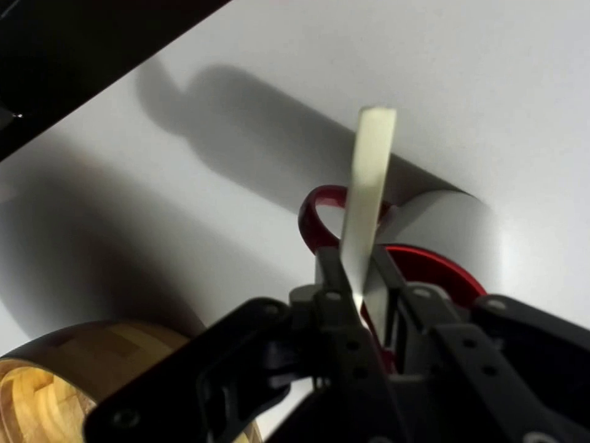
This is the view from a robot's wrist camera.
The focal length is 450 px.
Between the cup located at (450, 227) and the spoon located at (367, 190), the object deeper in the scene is the cup.
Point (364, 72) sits 0.30 metres from the camera.
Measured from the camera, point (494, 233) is 0.27 metres away.
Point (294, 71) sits 0.32 metres from the camera.
